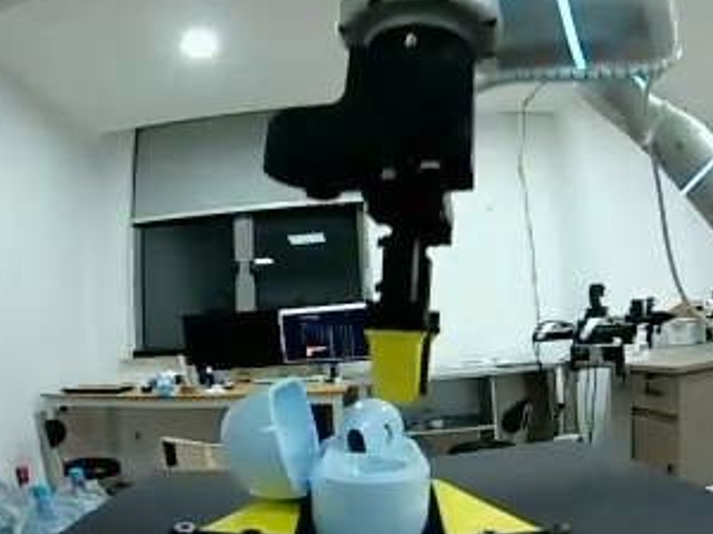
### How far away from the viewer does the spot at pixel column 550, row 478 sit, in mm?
Close to 536 mm.

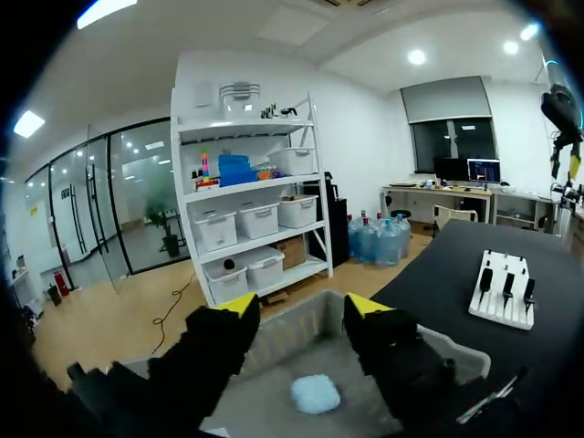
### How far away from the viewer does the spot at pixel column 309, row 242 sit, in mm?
Close to 2068 mm.

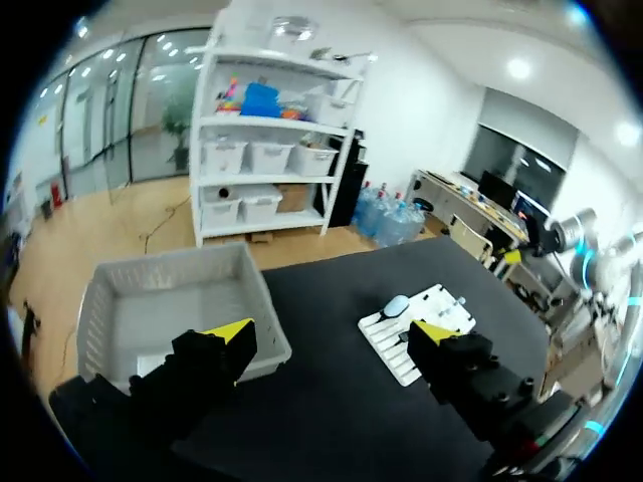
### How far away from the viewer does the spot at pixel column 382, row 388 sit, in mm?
Close to 277 mm.

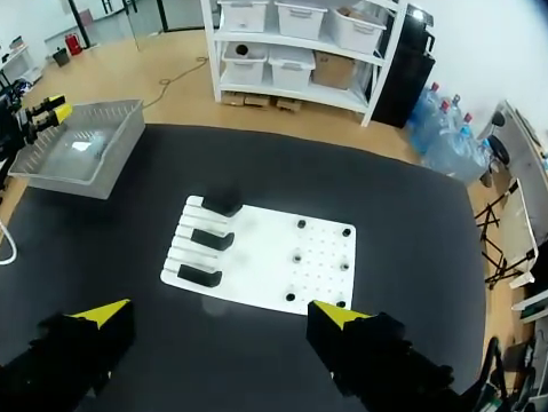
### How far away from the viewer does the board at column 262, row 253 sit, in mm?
Close to 367 mm.

